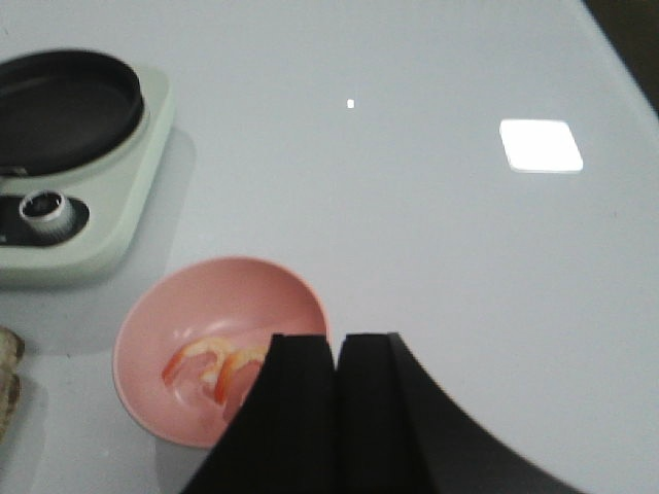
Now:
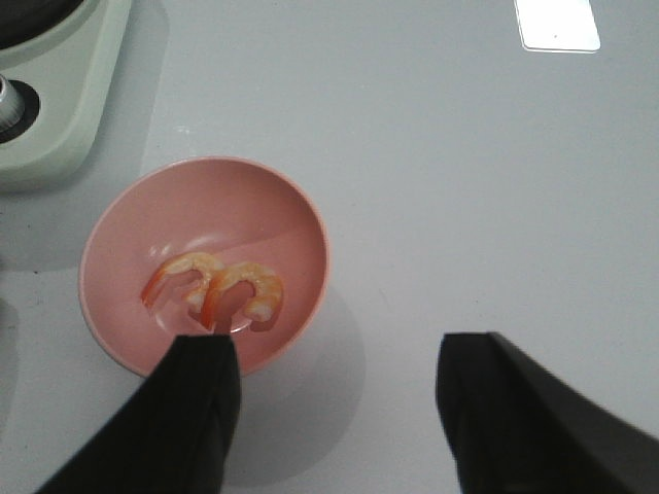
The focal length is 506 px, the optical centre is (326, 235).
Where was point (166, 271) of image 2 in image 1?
[184, 353]
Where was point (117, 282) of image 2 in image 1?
[144, 361]
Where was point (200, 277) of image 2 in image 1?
[214, 359]
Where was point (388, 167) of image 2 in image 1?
[379, 265]
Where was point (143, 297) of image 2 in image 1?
[164, 376]
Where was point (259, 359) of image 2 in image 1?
hidden
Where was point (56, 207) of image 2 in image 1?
[91, 300]
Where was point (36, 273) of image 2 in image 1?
[69, 357]
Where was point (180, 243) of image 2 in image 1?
[198, 329]
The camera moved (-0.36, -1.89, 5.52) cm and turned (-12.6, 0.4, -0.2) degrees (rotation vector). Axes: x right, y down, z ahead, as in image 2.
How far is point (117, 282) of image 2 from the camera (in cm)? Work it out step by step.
Match in image 1: (144, 361)
Lens distortion: small
Corrected for the turn = (144, 361) rotated by (12.6, -0.4, 0.2) degrees = (145, 247)
Parallax in y = 247 - 282 = -35 px
Pixels from centre = 247 - 235 = 12 px
Depth = (focal length * move down - pixels from centre * move ahead) / parallax = (506 * (-1.89) - 12 * 5.52) / (-35) = (-956.34 - 66.24) / (-35) = -1022.58 / (-35) = 29.2 cm
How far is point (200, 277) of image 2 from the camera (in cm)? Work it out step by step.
Match in image 1: (214, 359)
Lens distortion: small
Corrected for the turn = (214, 359) rotated by (12.6, -0.4, 0.2) degrees = (213, 245)
Parallax in y = 245 - 277 = -32 px
Pixels from centre = 245 - 235 = 10 px
Depth = (focal length * move down - pixels from centre * move ahead) / parallax = (506 * (-1.89) - 10 * 5.52) / (-32) = (-956.34 - 55.2) / (-32) = -1011.54 / (-32) = 31.6 cm
